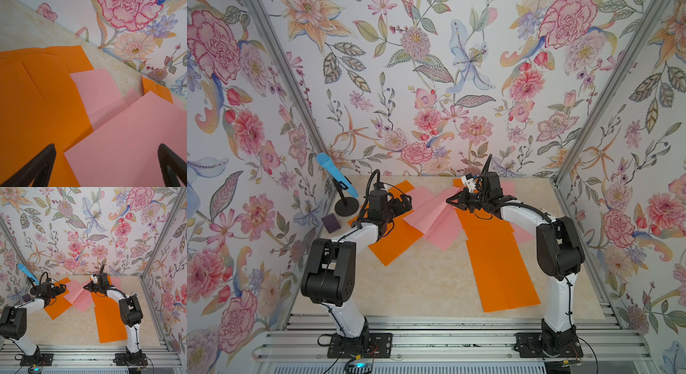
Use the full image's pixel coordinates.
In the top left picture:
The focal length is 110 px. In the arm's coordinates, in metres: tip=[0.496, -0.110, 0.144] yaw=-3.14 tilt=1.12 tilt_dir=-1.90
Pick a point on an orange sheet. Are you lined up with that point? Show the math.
Orange sheet: pixel (7, 105)
Spot straight below the gripper: (69, 154)
Offset right in the image ≈ -0.107 m
Offset up in the image ≈ 0.061 m
Image right, in the arm's axes = (cos(yaw), sin(yaw)) = (cos(-3.14), sin(-3.14)) = (-1.000, -0.002)
Image up, in the arm's axes = (-sin(yaw), cos(yaw)) = (0.002, -1.000)
Move = offset right · image right + offset up · image up = -0.107 · (-1.000, -0.002) + 0.061 · (0.002, -1.000) = (0.107, -0.061) m
Goal = tip + move = (0.496, -0.110) + (0.107, -0.061) = (0.603, -0.171) m
Length of the move = √(0.107² + (-0.061)²) = 0.123 m
Lined up (within 0.02 m)? 0.123 ≥ 0.02, so no
